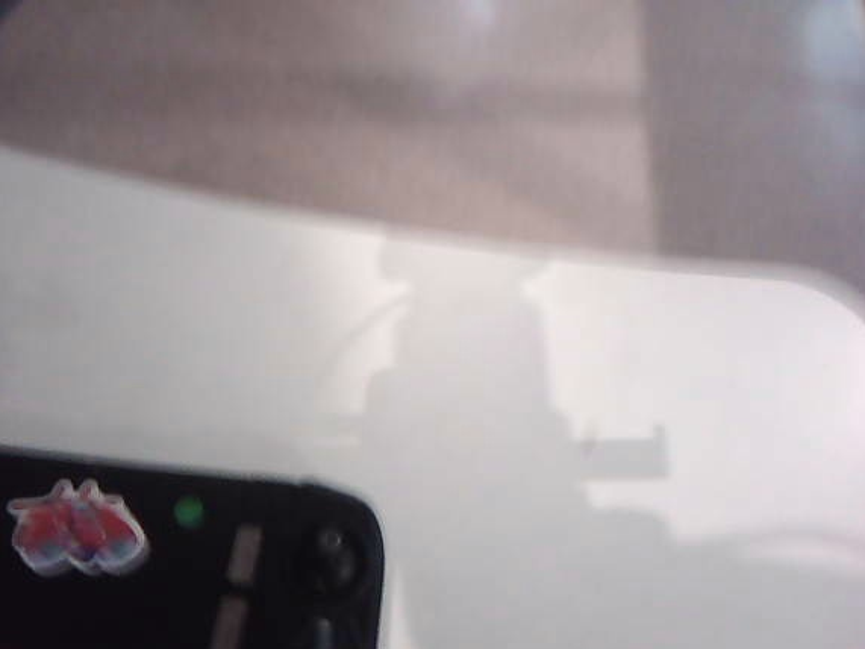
Query: To get the red cartoon sticker at (81,529) to the horizontal middle of the wrist-camera image, which way does it need to be moved sideways?
1) left 2) right
Result: 2
Query: Does the red cartoon sticker at (81,529) span more than 0.04 m in width?
1) Yes 2) No
Result: 2
Query: hey, quick one: which side does the green light at (190,508) need to scoot toward to be centred horizontally in the picture?
1) right 2) left
Result: 1
